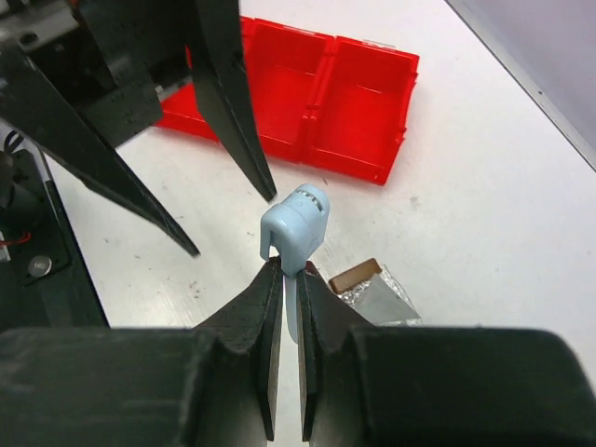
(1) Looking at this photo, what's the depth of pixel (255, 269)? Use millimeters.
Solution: 492 millimeters.
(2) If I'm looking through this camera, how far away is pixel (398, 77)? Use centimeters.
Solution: 52.6 centimeters.
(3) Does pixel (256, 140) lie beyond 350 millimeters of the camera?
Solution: No.
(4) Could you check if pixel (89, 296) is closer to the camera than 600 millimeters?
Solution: Yes.
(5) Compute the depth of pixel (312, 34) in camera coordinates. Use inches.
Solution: 19.9 inches.
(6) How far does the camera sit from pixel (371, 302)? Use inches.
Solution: 13.4 inches.
